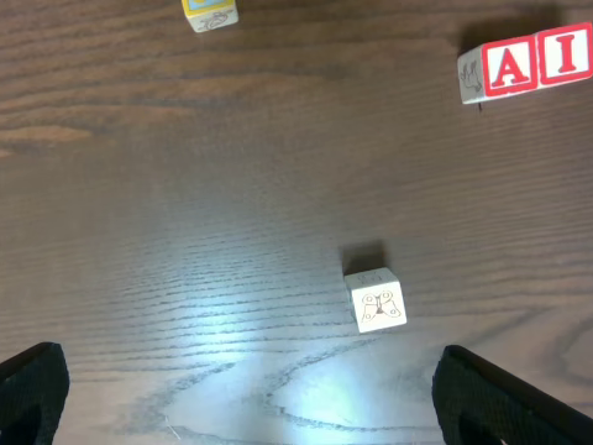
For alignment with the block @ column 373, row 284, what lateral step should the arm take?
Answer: Maybe 7.9 cm to the right.
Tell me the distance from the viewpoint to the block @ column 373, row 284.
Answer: It's roughly 24.7 cm from the lens.
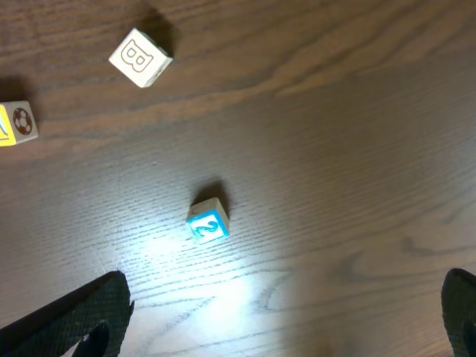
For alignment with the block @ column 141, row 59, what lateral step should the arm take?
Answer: Maybe 10.3 cm to the left.
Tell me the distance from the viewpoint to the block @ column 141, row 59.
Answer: It's roughly 23.3 cm from the lens.
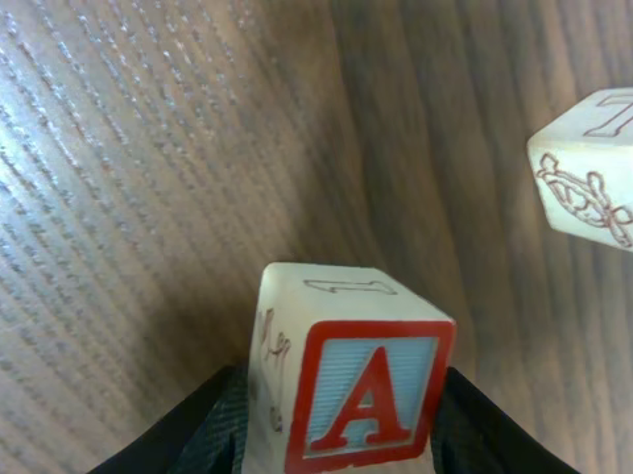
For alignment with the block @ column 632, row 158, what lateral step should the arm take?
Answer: Maybe 6.3 cm to the right.
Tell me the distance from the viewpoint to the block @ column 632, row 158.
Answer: It's roughly 8.9 cm from the lens.
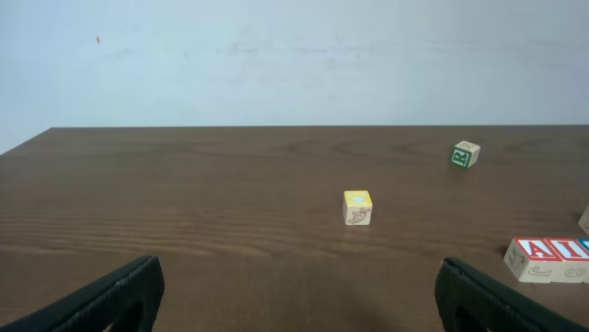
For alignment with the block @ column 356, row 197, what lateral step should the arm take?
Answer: Maybe 7.1 cm to the right.
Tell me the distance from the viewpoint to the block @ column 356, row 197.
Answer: It's roughly 35.5 cm from the lens.
